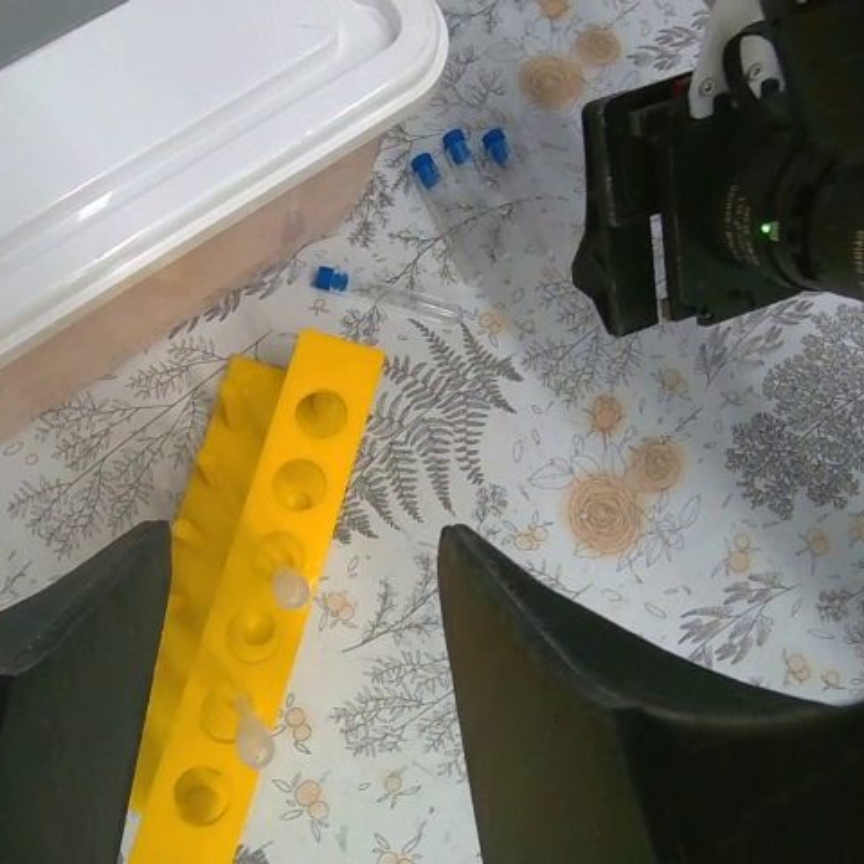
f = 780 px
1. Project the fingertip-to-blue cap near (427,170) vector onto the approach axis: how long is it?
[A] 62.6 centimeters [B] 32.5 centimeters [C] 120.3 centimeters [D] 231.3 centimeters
[B] 32.5 centimeters
